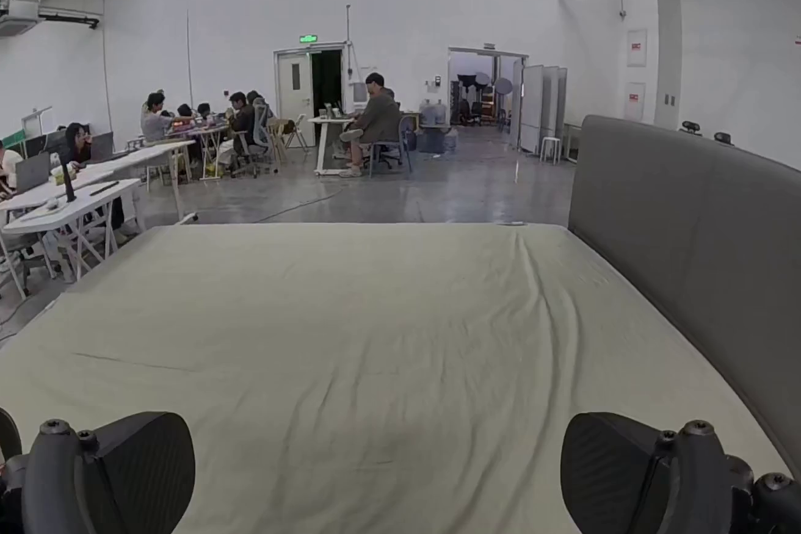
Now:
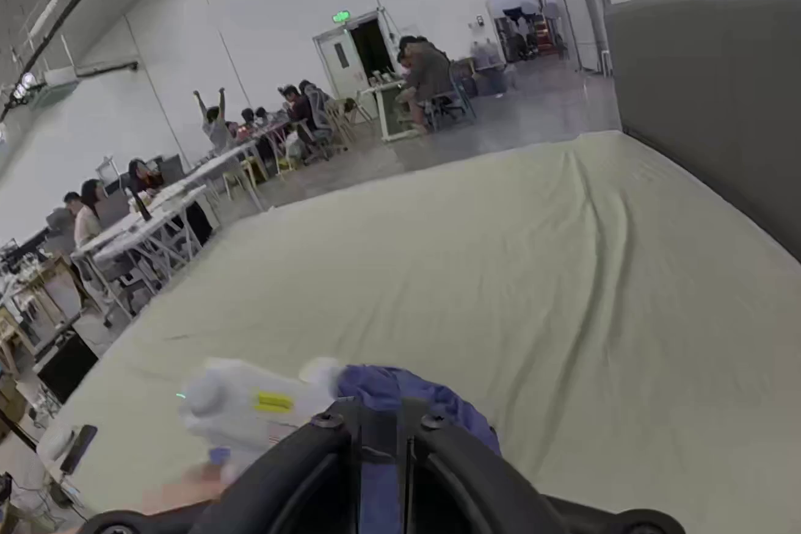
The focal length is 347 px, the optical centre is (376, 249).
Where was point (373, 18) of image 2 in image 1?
[338, 49]
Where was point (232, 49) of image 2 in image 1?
[193, 38]
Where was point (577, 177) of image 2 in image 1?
[528, 269]
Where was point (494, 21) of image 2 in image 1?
[450, 84]
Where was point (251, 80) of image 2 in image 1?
[200, 76]
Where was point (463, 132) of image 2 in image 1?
[394, 183]
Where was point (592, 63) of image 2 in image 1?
[531, 145]
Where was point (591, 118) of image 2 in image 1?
[516, 197]
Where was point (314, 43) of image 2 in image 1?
[273, 56]
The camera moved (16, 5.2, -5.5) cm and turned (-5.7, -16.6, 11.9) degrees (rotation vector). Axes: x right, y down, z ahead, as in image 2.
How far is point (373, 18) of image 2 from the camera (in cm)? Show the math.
Match in image 1: (338, 49)
Lens distortion: too large to triangulate
Estimated depth ≈ 585.4 cm
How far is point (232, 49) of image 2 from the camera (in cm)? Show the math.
Match in image 1: (193, 38)
Lens distortion: too large to triangulate
Estimated depth ≈ 648.2 cm
